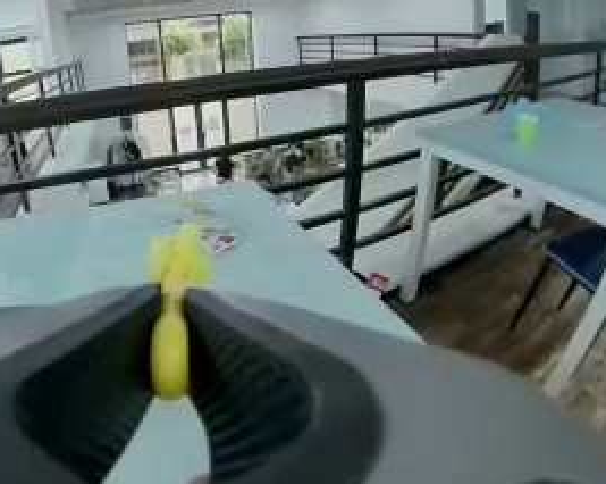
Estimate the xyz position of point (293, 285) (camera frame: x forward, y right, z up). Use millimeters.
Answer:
(575, -13, -68)

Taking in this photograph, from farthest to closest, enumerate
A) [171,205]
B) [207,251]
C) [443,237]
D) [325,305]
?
1. [443,237]
2. [171,205]
3. [207,251]
4. [325,305]

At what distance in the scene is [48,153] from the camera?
257.8 cm

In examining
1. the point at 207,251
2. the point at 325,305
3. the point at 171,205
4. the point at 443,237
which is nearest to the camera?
the point at 325,305

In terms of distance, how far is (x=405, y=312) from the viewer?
63.15 inches

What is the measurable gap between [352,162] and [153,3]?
666.1cm

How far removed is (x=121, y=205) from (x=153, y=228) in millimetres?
149

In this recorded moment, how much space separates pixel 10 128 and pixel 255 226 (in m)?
0.700

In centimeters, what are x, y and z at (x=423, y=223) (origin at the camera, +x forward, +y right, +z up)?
(144.5, 47.9, 5.8)

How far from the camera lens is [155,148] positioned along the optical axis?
7333mm

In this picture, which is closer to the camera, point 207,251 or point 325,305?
point 325,305

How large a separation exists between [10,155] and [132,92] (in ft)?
4.950

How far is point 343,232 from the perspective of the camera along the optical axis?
4.958 feet

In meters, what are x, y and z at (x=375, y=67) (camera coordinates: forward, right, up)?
(1.151, 0.289, 0.591)

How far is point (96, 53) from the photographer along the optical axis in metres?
5.321

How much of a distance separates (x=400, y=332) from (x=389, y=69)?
1.018 m

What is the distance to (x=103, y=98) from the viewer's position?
0.740 m

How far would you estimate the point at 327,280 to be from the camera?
0.590m

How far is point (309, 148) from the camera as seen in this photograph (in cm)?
703.9

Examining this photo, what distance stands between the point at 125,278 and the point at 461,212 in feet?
6.639

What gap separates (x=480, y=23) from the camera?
4.810m
